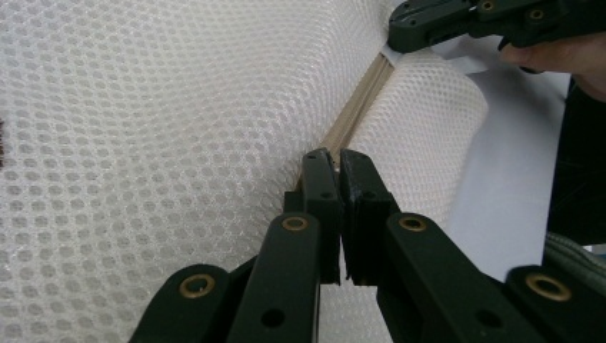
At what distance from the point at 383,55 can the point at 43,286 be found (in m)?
0.183

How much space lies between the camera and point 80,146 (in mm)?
101

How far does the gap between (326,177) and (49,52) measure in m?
0.102

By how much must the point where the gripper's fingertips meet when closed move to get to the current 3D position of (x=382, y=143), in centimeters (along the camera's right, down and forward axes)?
(3.0, -1.6, 4.5)

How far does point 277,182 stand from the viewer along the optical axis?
110mm

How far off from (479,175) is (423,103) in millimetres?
63

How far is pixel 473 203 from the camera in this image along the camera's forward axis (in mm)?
187

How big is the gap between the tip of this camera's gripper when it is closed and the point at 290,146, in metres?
0.019

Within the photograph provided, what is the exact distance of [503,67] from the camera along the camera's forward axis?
0.791 ft

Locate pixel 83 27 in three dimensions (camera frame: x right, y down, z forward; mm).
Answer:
(-79, -52, 110)

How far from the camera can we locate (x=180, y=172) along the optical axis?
0.317 ft

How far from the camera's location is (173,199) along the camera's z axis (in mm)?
90

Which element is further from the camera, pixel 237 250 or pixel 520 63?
pixel 520 63

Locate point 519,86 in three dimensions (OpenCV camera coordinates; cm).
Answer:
(17.3, -6.8, 24.6)

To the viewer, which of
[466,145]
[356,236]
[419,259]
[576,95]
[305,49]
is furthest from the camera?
[576,95]

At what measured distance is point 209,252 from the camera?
9.2 centimetres

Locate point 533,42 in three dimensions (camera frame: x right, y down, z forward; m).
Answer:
(0.118, -0.067, 0.158)

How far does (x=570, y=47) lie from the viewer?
16.9cm

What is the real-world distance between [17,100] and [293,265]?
101 millimetres

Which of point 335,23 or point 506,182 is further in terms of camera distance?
point 506,182

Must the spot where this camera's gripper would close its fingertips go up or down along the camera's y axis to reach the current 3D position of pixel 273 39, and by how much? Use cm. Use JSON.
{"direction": "up", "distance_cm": 6.3}

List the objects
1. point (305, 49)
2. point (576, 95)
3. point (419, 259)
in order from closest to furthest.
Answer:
point (419, 259)
point (305, 49)
point (576, 95)

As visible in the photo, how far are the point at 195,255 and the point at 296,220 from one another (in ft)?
0.115

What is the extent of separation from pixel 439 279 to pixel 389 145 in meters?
0.111

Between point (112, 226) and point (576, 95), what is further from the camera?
point (576, 95)

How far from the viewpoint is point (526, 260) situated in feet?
0.650

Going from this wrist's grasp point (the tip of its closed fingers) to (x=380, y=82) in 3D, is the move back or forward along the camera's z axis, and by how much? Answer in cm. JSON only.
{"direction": "forward", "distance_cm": 6.3}
